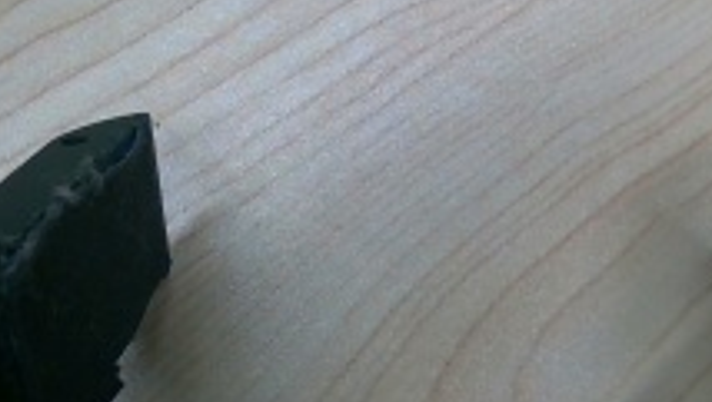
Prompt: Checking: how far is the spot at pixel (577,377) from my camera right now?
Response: 9.4 centimetres from the camera.

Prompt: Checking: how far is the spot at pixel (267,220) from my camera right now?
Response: 10.4 centimetres from the camera.

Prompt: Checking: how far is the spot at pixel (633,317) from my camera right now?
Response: 9.6 centimetres from the camera.

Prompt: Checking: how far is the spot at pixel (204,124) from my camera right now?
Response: 11.1 centimetres from the camera.

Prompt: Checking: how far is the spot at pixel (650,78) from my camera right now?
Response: 11.0 centimetres from the camera.

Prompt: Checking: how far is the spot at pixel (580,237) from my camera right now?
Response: 10.1 centimetres from the camera.

